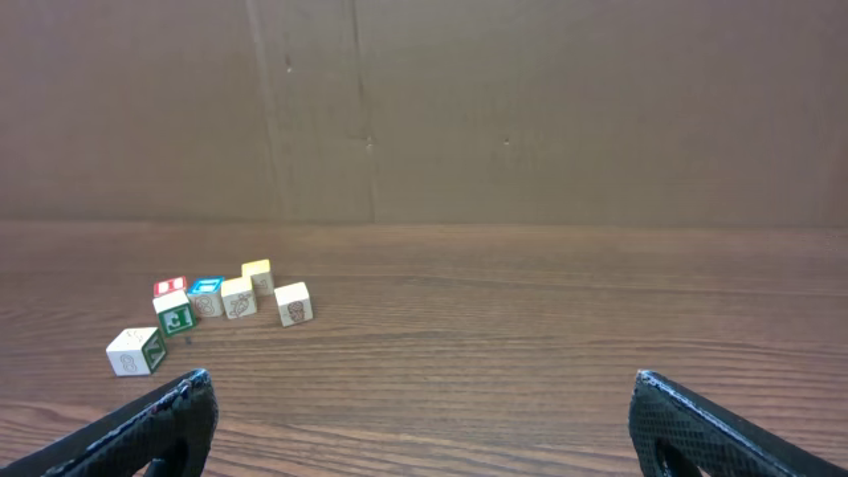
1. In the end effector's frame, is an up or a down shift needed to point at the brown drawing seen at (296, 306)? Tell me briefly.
Go down.
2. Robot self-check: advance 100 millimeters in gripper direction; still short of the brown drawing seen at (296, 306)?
Yes
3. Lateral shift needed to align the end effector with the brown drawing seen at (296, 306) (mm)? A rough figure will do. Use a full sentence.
The TCP must translate sideways to align with the brown drawing seen at (296, 306), by 125 millimeters to the left.
